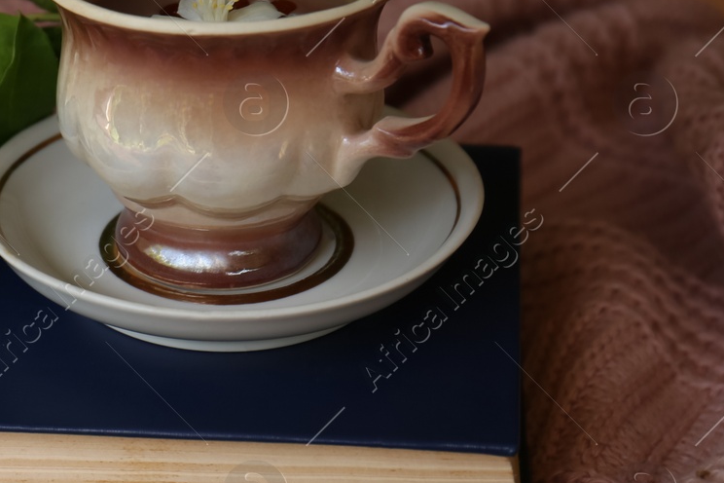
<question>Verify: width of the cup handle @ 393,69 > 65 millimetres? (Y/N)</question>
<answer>N</answer>
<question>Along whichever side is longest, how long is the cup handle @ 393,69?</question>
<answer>The overall length of the cup handle @ 393,69 works out to 52 millimetres.</answer>
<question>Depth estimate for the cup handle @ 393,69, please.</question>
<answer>From where the picture was taken, the cup handle @ 393,69 is about 539 millimetres away.</answer>
